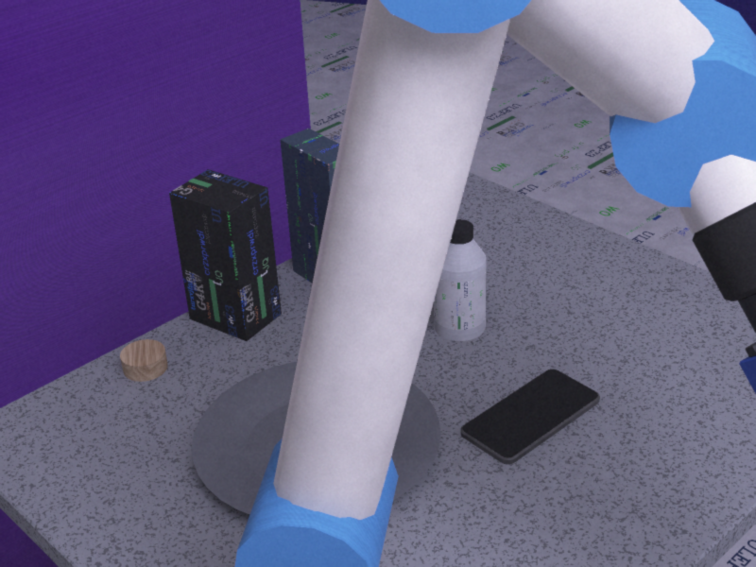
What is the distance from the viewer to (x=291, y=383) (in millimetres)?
1186

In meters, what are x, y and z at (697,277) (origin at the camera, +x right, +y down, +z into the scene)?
(0.374, -0.007, 1.337)

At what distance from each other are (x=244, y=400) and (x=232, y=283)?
0.453 ft

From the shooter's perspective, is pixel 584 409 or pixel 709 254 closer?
pixel 709 254

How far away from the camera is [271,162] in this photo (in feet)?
5.911

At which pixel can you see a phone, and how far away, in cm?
(529,416), 112.9 cm

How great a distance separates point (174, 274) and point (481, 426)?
30.19 inches

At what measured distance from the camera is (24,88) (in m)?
1.453

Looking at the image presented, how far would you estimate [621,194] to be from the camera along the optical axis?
9.701 ft

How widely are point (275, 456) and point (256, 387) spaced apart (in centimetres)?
41.3

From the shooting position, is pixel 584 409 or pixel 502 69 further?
pixel 502 69

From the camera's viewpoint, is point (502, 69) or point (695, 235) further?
point (502, 69)

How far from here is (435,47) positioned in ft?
1.722

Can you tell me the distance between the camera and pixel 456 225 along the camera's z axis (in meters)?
1.208

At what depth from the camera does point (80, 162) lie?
155.4 cm

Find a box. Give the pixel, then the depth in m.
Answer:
(227, 253), 1.213 m

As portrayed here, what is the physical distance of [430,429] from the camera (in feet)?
3.640

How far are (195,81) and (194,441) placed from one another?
27.38 inches

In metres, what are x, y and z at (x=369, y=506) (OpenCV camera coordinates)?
(-0.006, 0.139, 0.713)
